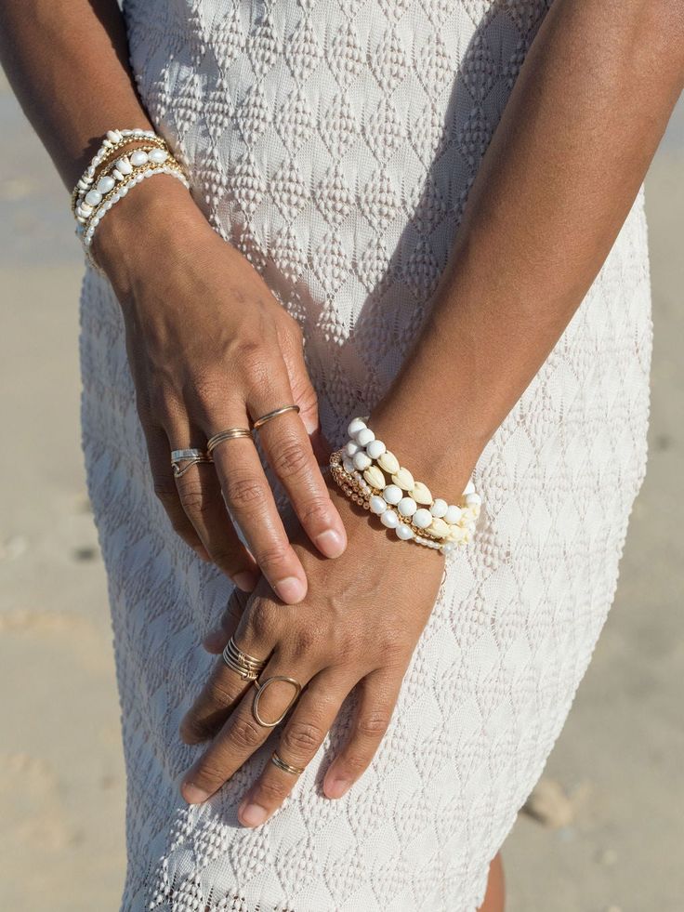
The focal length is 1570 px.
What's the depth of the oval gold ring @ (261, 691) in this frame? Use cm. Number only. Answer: 62.8
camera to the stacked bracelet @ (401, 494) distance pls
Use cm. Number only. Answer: 61.3
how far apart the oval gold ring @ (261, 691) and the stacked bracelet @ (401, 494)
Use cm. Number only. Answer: 9.8
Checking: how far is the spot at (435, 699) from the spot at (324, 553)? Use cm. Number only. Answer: 9.1
